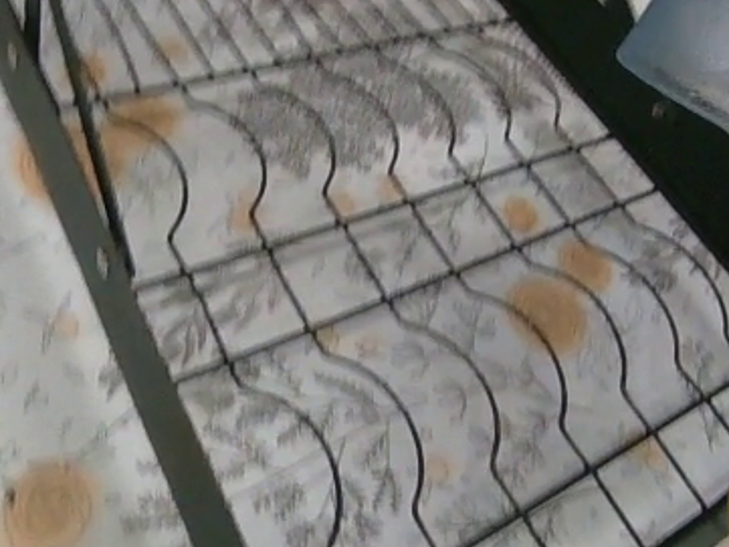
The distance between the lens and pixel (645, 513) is 13 in.
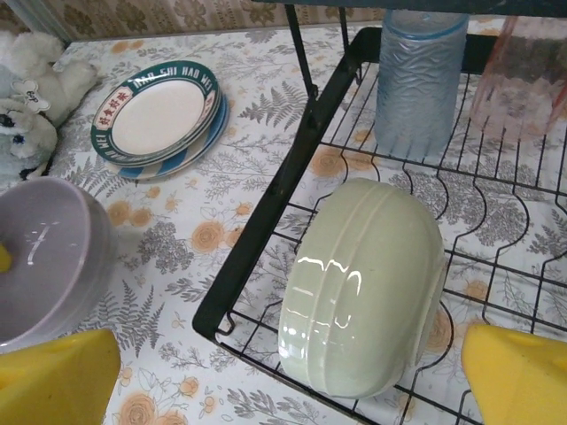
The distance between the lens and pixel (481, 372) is 3 in.
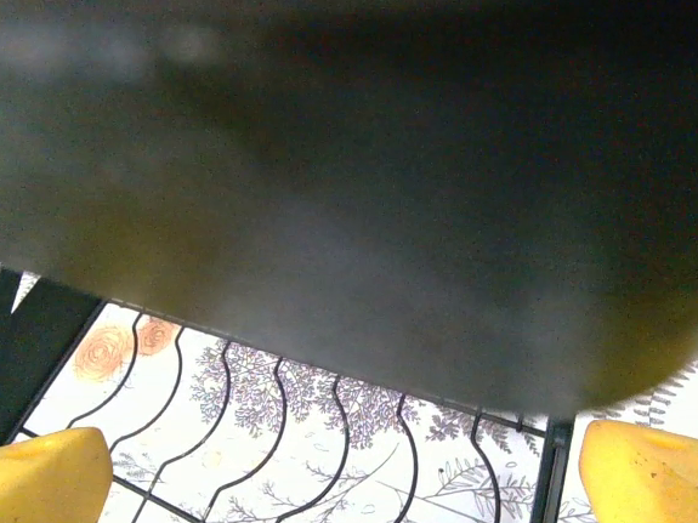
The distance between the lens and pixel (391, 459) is 9 in.
